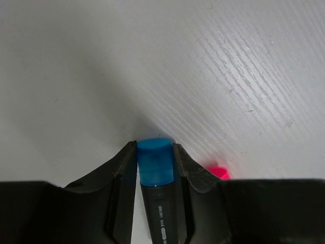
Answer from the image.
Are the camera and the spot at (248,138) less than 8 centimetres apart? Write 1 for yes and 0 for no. 0
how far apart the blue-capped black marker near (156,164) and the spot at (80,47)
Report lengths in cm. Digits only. 9.1
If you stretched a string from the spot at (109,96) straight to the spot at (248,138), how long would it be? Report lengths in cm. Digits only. 10.8
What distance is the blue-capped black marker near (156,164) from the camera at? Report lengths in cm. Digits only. 13.9
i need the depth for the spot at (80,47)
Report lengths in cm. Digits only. 12.4
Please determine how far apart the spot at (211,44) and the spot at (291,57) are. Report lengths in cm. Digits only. 5.6
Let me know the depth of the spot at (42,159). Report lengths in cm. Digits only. 14.9
